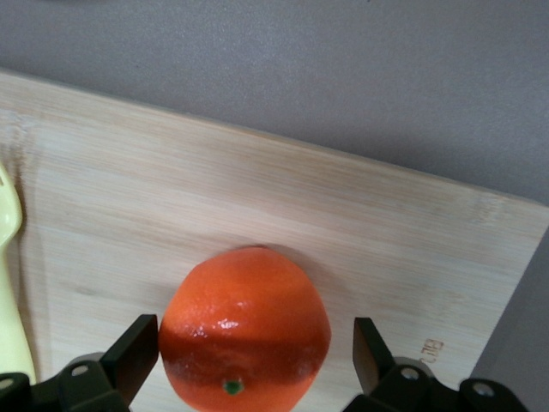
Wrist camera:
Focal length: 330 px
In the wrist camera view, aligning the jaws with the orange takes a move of 0.002 metres left and 0.019 metres up.
